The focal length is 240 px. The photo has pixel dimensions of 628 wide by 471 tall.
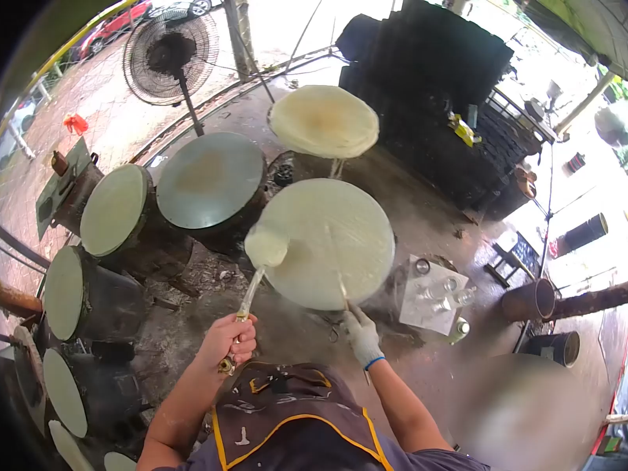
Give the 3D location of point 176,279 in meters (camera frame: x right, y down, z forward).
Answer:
(-0.730, 0.224, 1.110)

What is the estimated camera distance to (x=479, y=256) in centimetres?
160.4

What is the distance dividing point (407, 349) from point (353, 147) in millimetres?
1253

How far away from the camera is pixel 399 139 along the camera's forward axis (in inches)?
59.44

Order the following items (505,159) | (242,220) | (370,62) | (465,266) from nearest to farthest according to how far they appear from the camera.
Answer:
1. (242,220)
2. (505,159)
3. (370,62)
4. (465,266)

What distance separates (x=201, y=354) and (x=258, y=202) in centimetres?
54.5

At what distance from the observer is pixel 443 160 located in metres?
1.396

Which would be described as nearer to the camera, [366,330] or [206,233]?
[366,330]

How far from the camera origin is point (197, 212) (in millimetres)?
679

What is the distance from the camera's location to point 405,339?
1329 mm

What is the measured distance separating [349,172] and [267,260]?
4.815 ft

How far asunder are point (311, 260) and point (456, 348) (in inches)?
55.47

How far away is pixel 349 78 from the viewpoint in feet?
4.942

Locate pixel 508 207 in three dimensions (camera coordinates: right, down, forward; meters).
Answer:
(1.575, -0.240, 1.491)

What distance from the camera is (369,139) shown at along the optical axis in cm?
79.3

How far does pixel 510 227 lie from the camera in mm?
1717

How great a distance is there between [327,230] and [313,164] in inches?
17.15

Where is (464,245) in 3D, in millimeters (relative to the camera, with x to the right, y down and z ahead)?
(1166, 78, 1621)

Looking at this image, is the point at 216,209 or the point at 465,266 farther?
the point at 465,266

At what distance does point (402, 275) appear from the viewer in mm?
1004

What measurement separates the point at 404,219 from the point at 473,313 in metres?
0.922

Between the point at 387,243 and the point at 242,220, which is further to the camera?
the point at 242,220

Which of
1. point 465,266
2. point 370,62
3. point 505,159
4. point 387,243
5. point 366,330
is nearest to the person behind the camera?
point 366,330
